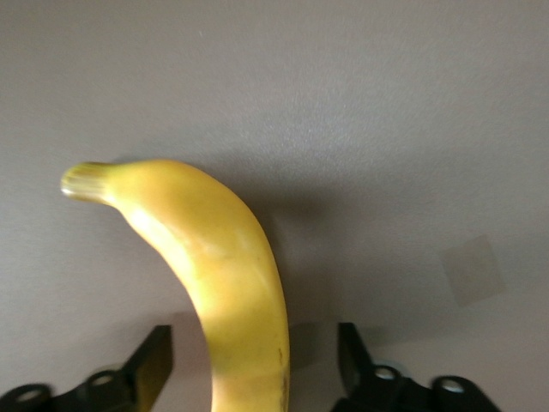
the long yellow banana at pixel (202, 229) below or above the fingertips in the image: above
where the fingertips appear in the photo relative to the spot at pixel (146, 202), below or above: below
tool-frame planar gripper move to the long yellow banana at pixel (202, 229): 1.7 cm to the left, then 5.8 cm up
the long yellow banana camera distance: 12.2 cm
